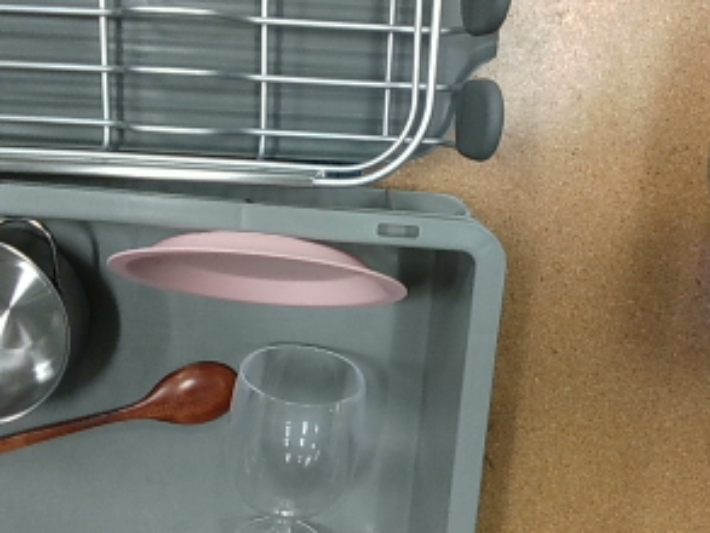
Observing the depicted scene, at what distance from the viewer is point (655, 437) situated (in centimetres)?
57.1

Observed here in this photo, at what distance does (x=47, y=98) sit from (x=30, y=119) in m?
0.02

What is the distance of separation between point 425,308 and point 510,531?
0.21 m

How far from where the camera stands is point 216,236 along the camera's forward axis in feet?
1.19

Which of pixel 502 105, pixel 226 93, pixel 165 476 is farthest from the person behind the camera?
pixel 165 476

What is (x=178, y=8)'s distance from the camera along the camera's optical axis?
0.43 meters

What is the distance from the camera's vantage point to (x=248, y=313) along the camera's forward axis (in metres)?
0.50

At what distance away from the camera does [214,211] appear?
14.50 inches

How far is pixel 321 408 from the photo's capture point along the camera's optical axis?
43.3cm

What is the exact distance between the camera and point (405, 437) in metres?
0.52

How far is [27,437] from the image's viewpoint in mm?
514

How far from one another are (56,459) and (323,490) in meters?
0.20

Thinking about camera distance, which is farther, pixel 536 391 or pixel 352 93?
pixel 536 391

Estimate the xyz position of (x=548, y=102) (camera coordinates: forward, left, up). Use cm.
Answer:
(51.6, -13.5, 11.4)

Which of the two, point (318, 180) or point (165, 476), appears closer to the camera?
point (318, 180)

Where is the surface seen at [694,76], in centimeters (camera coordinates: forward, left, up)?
(51.3, -23.4, 13.1)

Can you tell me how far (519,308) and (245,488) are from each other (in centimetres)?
23.4

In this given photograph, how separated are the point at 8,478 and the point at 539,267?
1.343 feet

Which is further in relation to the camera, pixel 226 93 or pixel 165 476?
pixel 165 476

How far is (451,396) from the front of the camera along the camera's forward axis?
0.42m

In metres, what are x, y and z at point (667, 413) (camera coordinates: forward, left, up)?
(0.567, -0.239, -0.112)

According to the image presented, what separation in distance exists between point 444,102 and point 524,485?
0.31m

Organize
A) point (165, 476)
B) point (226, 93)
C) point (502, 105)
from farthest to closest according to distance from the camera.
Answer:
1. point (165, 476)
2. point (226, 93)
3. point (502, 105)
